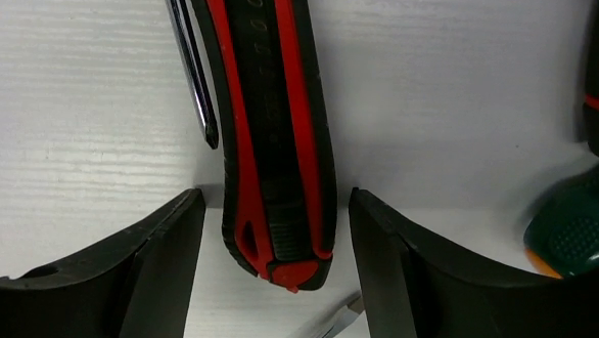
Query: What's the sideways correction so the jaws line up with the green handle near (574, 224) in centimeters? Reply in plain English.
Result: Should be 9.8 cm to the right.
